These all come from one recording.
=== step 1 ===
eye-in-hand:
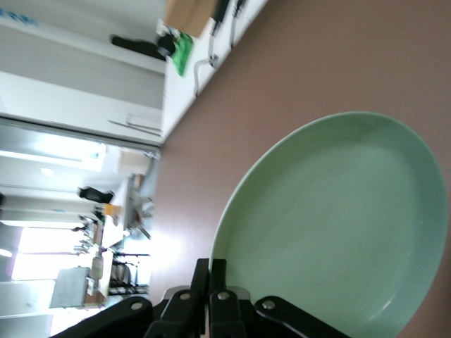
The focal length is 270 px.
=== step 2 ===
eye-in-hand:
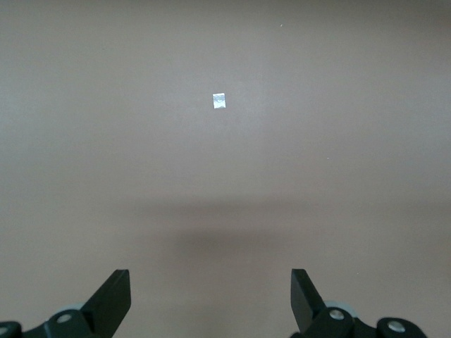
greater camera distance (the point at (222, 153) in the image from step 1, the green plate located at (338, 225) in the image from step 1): the point at (222, 153) in the image from step 1
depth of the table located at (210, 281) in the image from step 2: 60.2 centimeters
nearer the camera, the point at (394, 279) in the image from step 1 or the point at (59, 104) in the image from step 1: the point at (394, 279) in the image from step 1
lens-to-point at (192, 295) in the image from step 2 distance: 60.6 centimeters
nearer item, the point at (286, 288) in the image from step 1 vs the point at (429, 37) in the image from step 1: the point at (286, 288) in the image from step 1
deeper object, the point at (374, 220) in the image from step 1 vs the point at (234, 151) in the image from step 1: the point at (234, 151) in the image from step 1
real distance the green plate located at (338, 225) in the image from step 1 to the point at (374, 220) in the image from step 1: 2.3 centimeters
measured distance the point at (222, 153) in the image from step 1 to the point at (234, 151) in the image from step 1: 6.2 centimeters
